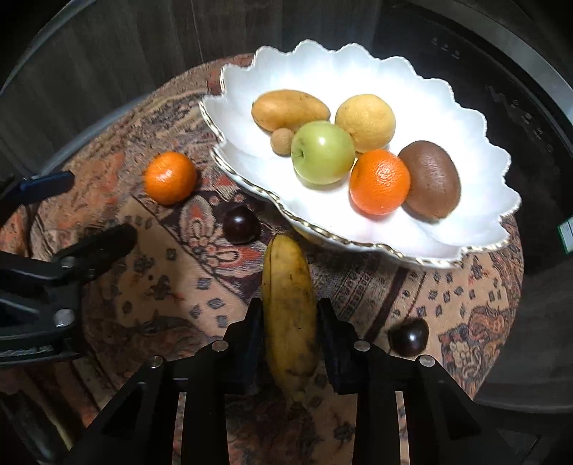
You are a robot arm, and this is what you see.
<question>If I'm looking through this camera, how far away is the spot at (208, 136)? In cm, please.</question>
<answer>20.2 centimeters</answer>
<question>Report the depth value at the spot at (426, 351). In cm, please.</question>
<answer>12.9 centimeters</answer>
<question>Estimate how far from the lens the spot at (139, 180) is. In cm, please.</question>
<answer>17.9 centimeters</answer>
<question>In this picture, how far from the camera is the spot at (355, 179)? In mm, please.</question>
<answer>144 millimeters</answer>
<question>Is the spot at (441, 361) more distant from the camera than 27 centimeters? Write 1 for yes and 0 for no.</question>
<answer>0</answer>
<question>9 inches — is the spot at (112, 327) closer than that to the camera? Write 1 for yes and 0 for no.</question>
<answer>1</answer>
